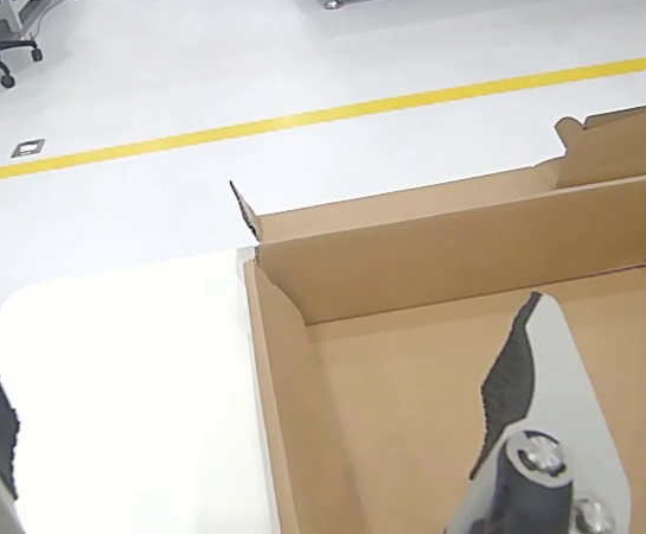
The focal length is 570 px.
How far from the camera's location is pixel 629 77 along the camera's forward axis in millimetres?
2168

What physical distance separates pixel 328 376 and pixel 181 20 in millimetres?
3094

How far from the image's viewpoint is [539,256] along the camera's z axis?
0.421 meters

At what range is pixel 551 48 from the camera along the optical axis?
2382 millimetres

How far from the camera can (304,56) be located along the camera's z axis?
2.528 meters

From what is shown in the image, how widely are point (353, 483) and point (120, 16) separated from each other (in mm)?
3508

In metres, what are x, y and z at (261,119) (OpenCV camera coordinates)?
(-0.232, -0.560, 2.146)

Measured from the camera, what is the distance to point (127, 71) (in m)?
2.588

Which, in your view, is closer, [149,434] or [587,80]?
[149,434]

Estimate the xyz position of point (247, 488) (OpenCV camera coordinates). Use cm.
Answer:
(-4.4, 13.0, 33.1)

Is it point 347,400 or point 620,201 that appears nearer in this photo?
point 347,400

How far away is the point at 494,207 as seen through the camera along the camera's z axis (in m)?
0.402

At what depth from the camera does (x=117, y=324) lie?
429 millimetres

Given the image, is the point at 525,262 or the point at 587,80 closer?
the point at 525,262

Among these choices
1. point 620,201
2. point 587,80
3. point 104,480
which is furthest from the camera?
point 587,80

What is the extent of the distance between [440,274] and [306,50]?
2364mm

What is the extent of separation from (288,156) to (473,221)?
5.249ft

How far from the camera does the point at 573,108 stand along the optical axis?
2040 millimetres

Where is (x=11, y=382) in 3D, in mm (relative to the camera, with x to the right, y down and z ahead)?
(-230, 87, 389)

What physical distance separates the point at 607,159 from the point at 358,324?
0.928 ft

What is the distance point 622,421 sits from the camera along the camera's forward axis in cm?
34.1

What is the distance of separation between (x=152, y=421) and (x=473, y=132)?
180.3 centimetres

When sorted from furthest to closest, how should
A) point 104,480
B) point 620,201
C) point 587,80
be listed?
point 587,80 → point 620,201 → point 104,480
